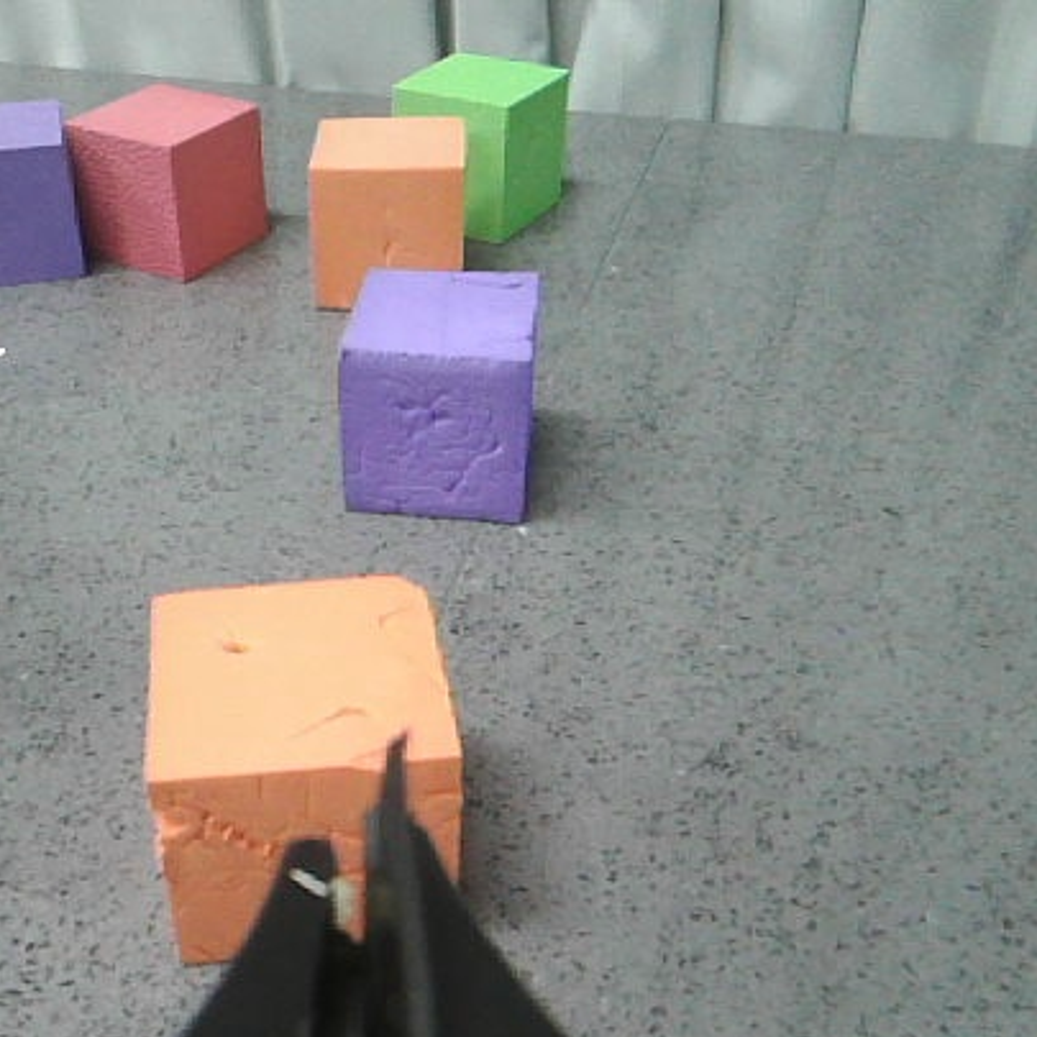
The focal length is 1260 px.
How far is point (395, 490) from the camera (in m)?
0.409
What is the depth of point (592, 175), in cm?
64.3
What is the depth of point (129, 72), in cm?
80.7
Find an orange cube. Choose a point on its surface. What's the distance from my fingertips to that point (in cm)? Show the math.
Where the fingertips would meet: pixel (370, 931), depth ≈ 11.7 cm
Orange cube: pixel (285, 684), depth ≈ 26.6 cm
Ahead = object depth - fingertip depth = 26.6 - 11.7 = 14.9 cm
Right of the fingertips ≈ -1.4 cm
Down from the fingertips ≈ -1.1 cm
Total distance = √(ahead² + right² + down²) = √(14.9² + (-1.4)² + (-1.1)²) = 15.0 cm
